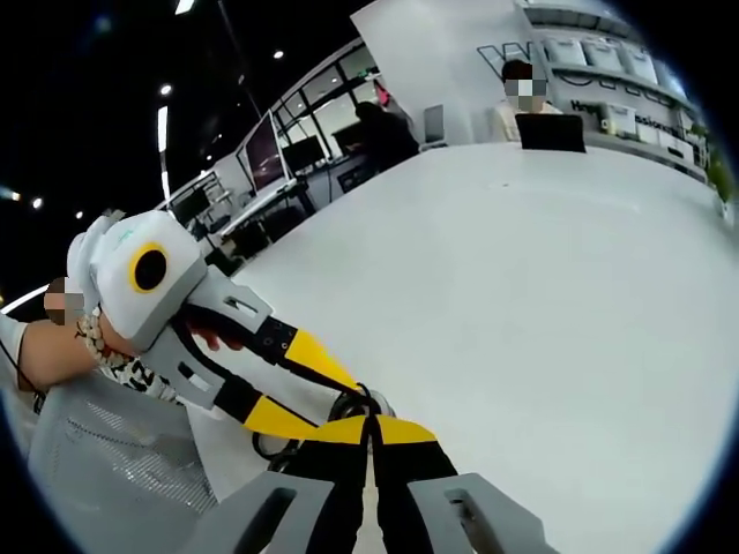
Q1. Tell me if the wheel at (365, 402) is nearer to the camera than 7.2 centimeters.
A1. No

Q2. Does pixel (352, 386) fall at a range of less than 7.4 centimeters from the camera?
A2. No

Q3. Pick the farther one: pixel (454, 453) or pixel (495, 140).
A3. Pixel (495, 140)

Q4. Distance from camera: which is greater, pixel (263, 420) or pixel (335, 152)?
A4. Pixel (335, 152)

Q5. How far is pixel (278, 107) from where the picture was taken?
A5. 309.4 centimeters

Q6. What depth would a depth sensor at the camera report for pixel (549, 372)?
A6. 12.4 centimeters

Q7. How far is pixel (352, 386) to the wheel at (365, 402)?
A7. 1.4 centimeters

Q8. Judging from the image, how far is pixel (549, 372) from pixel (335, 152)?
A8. 403.7 centimeters

